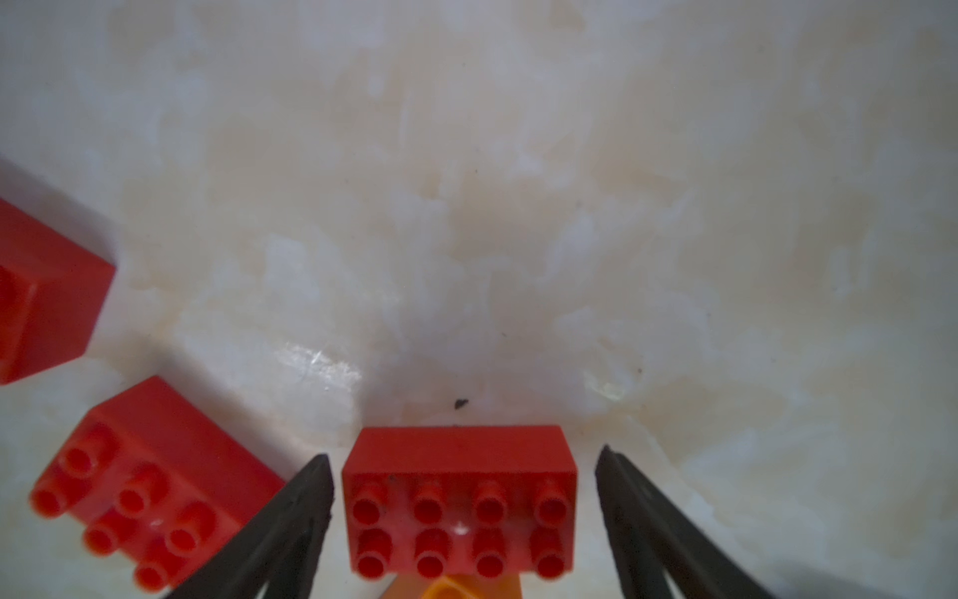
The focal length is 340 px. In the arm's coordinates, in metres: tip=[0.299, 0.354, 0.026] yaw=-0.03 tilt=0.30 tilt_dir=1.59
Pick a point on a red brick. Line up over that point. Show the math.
Red brick: pixel (459, 498)
Where the gripper would land: (471, 481)
Gap right in the image ≈ -0.003 m
Gap up in the image ≈ 0.000 m
Image right, in the arm's axes = (cos(yaw), sin(yaw)) = (cos(-0.03), sin(-0.03)) = (1.000, -0.030)
Image up, in the arm's axes = (-sin(yaw), cos(yaw)) = (0.030, 1.000)
Move = gap right × image right + gap up × image up = -0.003 × (1.000, -0.030) + 0.000 × (0.030, 1.000) = (-0.003, 0.000) m
Target = tip + move = (0.299, 0.354) + (-0.003, 0.000) = (0.296, 0.354) m
Distance to move = √((-0.003)² + 0.000²) = 0.003 m
Lined up before the move (within 0.02 m)? 0.003 < 0.02, so yes
